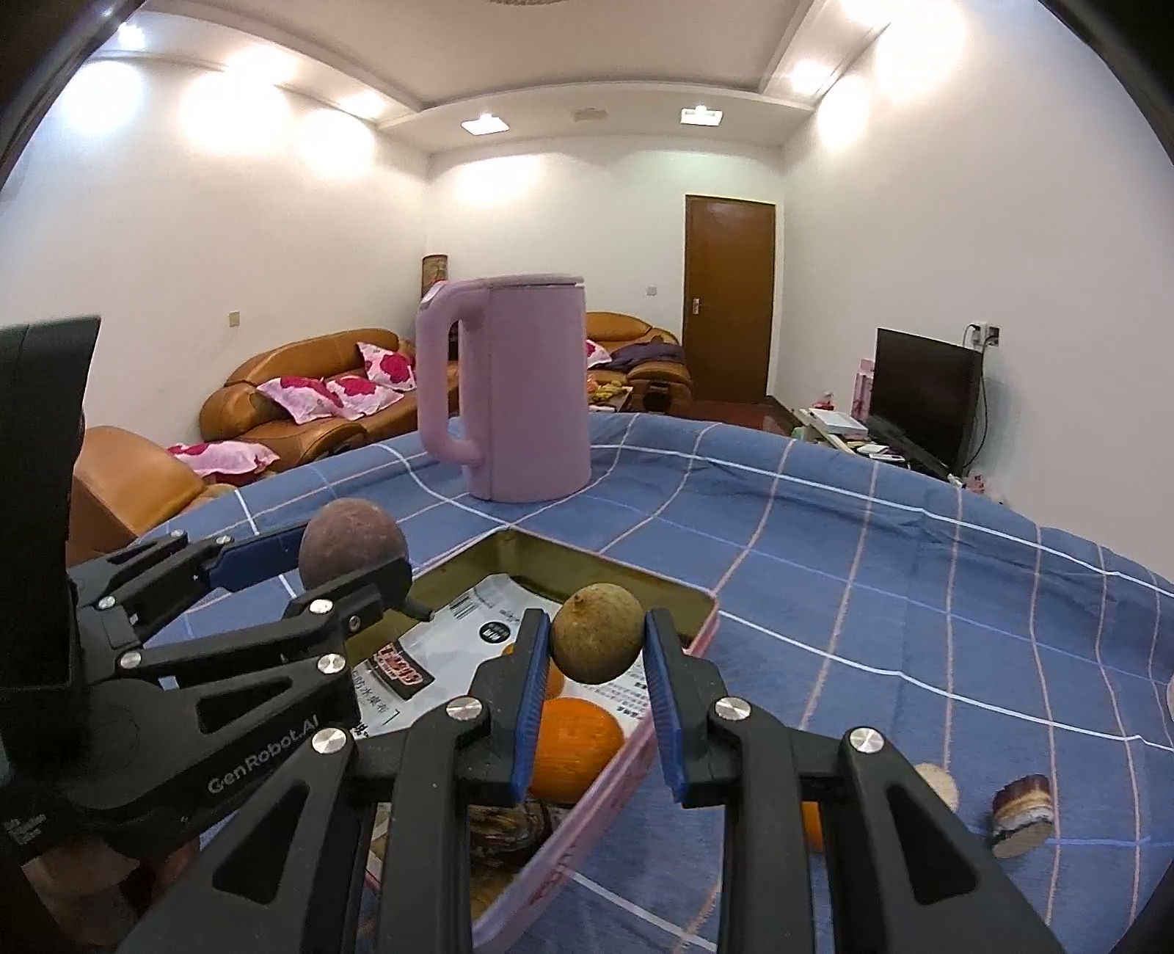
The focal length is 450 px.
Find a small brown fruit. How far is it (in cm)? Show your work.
Position in the image: (596, 633)
Edge pixels: (594, 684), (600, 582)
Apparent size = sqrt((600 - 594)^2 + (684 - 582)^2) = 102 px
Actual size ≈ 2.7 cm
Depth = focal length * actual size / apparent size = 450 * 2.7 / 102 = 11.9 cm
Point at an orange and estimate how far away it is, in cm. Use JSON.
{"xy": [577, 744], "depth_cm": 15.2}
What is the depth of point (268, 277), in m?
2.070
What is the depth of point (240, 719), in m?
0.063
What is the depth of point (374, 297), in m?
3.242
